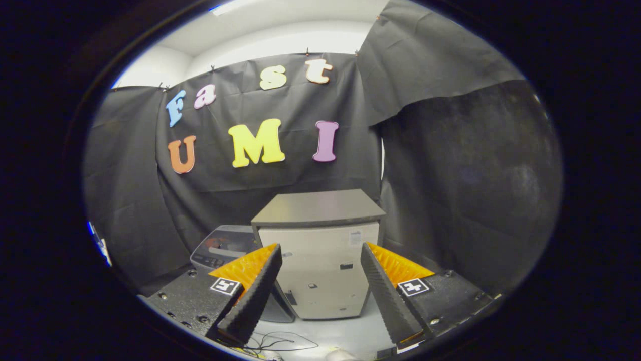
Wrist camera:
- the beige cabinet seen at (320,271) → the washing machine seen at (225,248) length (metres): 0.461
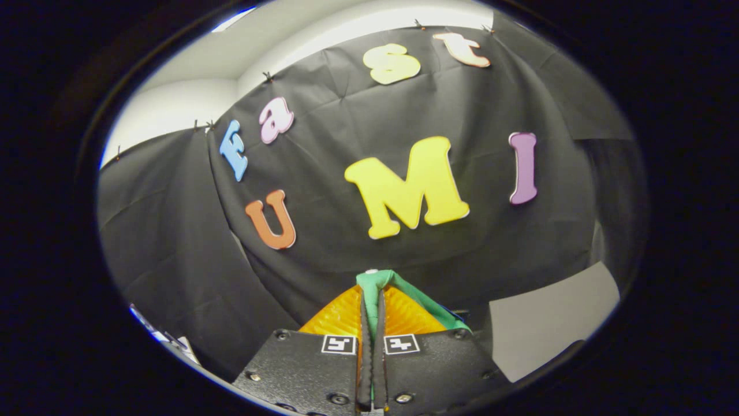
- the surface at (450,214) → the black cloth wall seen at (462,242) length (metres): 0.142
